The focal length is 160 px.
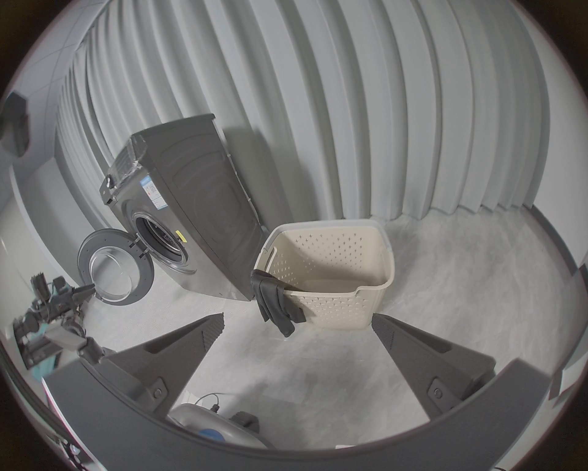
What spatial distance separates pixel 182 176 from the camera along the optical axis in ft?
1.46

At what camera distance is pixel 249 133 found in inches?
31.01

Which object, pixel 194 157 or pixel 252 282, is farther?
pixel 194 157

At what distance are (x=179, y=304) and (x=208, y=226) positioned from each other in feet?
2.53

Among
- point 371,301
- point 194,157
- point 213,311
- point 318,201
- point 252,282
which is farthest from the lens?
point 318,201

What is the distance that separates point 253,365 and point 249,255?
0.52m

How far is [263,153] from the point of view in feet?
2.80

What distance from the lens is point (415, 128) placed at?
58.7 centimetres

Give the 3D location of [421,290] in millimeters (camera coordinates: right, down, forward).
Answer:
(569, 248, 575)

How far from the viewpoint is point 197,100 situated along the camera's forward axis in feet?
2.14

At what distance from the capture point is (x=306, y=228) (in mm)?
588

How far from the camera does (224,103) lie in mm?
644

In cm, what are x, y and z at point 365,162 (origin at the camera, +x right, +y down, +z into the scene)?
(37.6, -38.5, 75.8)

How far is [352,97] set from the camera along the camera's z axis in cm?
54.5

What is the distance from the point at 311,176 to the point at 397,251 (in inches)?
25.48

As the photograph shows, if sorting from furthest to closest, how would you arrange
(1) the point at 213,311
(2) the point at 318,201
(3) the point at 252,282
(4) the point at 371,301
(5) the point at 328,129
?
(2) the point at 318,201
(1) the point at 213,311
(5) the point at 328,129
(3) the point at 252,282
(4) the point at 371,301

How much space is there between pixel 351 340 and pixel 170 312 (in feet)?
3.71

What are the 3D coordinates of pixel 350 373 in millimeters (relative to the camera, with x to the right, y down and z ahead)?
(201, 495, 441)

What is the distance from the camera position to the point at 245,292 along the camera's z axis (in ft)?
2.43

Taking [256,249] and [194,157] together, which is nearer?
[194,157]

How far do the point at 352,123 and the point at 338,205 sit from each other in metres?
0.49

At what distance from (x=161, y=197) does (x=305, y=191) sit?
0.79 meters

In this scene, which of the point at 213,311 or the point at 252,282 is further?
the point at 213,311
